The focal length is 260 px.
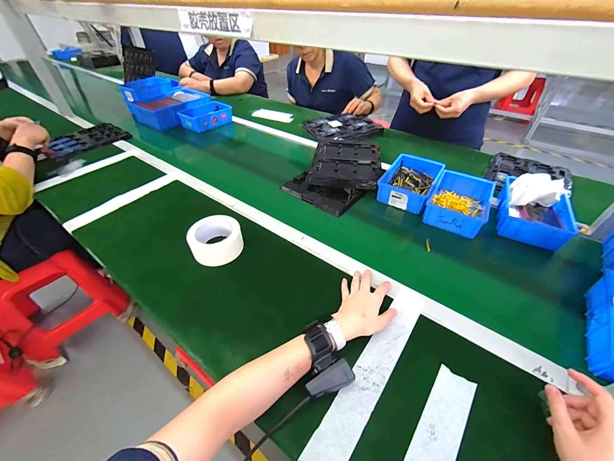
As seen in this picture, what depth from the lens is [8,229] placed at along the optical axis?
30.70 inches

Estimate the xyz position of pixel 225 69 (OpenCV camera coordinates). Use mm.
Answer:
(-476, -943, 1536)

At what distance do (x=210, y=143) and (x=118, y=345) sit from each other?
0.974 m

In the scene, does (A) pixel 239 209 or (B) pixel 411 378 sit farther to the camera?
(A) pixel 239 209

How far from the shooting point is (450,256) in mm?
736

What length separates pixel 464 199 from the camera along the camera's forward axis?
0.751m

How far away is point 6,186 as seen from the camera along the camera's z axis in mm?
700

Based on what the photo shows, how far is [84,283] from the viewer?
3.513 ft

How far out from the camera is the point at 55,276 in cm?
126.9

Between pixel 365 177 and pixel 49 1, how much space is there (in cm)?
111.2

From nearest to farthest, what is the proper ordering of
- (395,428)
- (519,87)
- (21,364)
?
(395,428) < (519,87) < (21,364)

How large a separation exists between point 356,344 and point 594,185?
96.0 centimetres

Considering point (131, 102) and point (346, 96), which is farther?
point (346, 96)

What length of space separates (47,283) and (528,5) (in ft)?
5.993

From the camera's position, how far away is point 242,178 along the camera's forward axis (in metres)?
1.206

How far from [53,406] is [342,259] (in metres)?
1.281

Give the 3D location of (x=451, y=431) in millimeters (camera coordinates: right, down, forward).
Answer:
(199, 276, 360)

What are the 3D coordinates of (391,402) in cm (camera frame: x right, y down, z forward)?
(12.3, 25.1, 38.2)

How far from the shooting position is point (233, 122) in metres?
1.163

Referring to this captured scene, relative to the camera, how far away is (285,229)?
658mm

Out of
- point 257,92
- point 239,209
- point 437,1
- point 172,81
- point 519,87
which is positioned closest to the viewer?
point 437,1

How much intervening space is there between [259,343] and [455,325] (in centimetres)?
36.2

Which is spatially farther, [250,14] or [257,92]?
[257,92]
